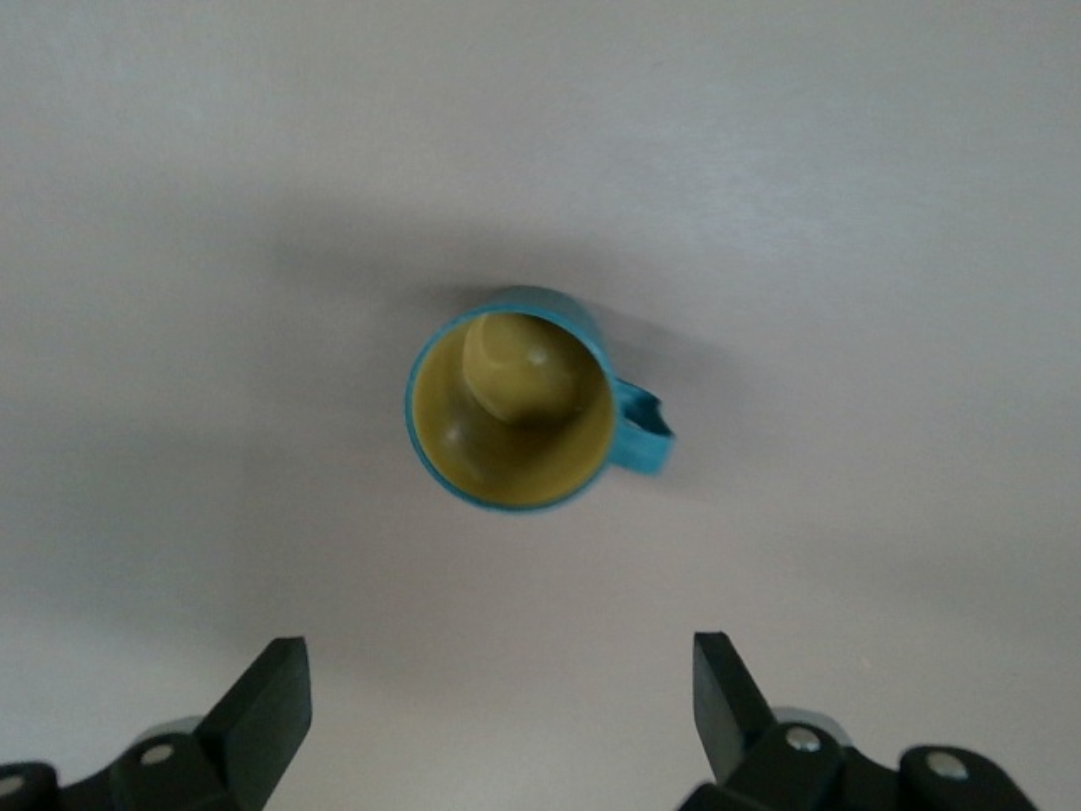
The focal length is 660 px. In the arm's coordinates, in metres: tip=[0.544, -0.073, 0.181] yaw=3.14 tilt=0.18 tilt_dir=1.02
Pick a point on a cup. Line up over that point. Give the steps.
Cup: at (519, 409)
Where the gripper would land: (550, 439)
Error right in the image ≈ -0.017 m
Error up in the image ≈ 0.013 m
Image right, in the arm's axes = (cos(yaw), sin(yaw)) = (cos(3.14), sin(3.14)) = (-1.000, 0.002)
Image up, in the arm's axes = (-sin(yaw), cos(yaw)) = (-0.002, -1.000)
Move = error right · image right + error up · image up = -0.017 · (-1.000, 0.002) + 0.013 · (-0.002, -1.000) = (0.017, -0.013) m
Target = tip + move = (0.544, -0.073) + (0.017, -0.013) = (0.561, -0.086) m
Distance to move = √(0.017² + (-0.013)²) = 0.021 m
Already lined up (within 0.02 m)? 0.021 ≥ 0.02, so no
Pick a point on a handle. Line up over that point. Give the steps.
Handle: at (644, 438)
Where the gripper would land: (550, 439)
Error right in the image ≈ 0.043 m
Error up in the image ≈ 0.012 m
Image right, in the arm's axes = (cos(yaw), sin(yaw)) = (cos(3.14), sin(3.14)) = (-1.000, 0.002)
Image up, in the arm's axes = (-sin(yaw), cos(yaw)) = (-0.002, -1.000)
Move = error right · image right + error up · image up = 0.043 · (-1.000, 0.002) + 0.012 · (-0.002, -1.000) = (-0.043, -0.012) m
Target = tip + move = (0.544, -0.073) + (-0.043, -0.012) = (0.501, -0.085) m
Distance to move = √((-0.043)² + (-0.012)²) = 0.045 m
Already lined up (within 0.02 m)? 0.045 ≥ 0.02, so no
